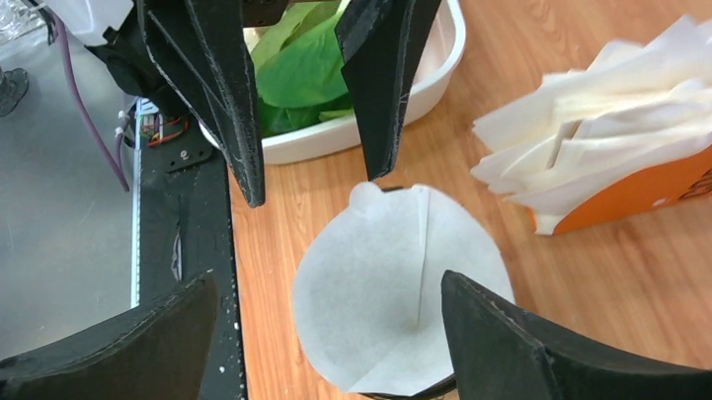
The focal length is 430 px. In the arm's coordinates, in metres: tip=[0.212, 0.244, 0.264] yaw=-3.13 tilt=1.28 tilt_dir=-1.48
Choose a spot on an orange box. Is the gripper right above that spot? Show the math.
Orange box: pixel (689, 178)
Going straight down, the gripper lands at: (358, 326)
Error right in the picture ≈ 0.227 m
Error up in the picture ≈ 0.113 m
Picture right, in the arm's axes = (cos(yaw), sin(yaw)) = (cos(-3.13), sin(-3.13)) = (-1.000, -0.012)
Picture up, in the arm's axes = (-sin(yaw), cos(yaw)) = (0.012, -1.000)
Move = error right × picture right + error up × picture up = 0.227 × (-1.000, -0.012) + 0.113 × (0.012, -1.000) = (-0.226, -0.116) m
New position = tip + move = (0.212, 0.244) + (-0.226, -0.116) = (-0.014, 0.128) m
Distance to move = √((-0.226)² + (-0.116)²) = 0.254 m
Lined up (within 0.02 m)? 0.254 ≥ 0.02, so no
